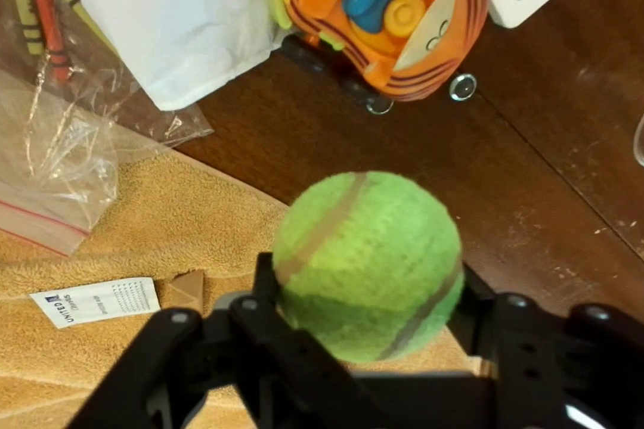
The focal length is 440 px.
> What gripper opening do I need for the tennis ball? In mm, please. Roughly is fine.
57
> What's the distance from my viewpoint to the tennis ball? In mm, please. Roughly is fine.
121
